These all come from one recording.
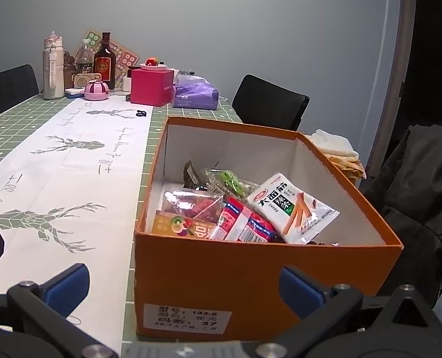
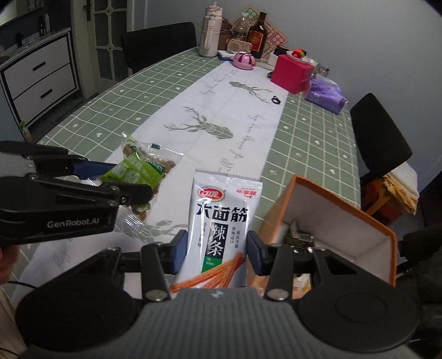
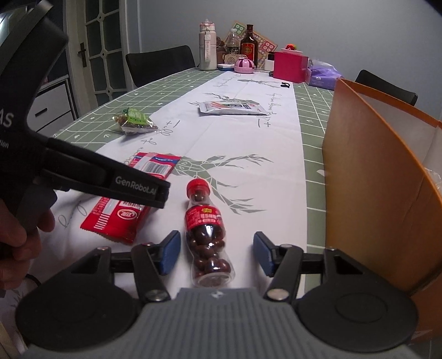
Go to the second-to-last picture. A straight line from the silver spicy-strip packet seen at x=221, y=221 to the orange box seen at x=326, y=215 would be 22 cm long.
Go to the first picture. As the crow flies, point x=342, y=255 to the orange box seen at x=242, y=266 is 8 cm.
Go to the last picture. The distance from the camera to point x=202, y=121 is 36 cm.
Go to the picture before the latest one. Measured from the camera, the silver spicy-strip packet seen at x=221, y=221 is 15 cm away.
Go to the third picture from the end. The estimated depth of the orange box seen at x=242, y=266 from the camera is 19 cm.
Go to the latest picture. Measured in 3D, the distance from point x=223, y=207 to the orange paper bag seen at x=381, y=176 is 14 cm.
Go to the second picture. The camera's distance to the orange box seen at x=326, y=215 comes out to 29 cm.
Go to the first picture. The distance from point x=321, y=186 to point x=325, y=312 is 32 cm.
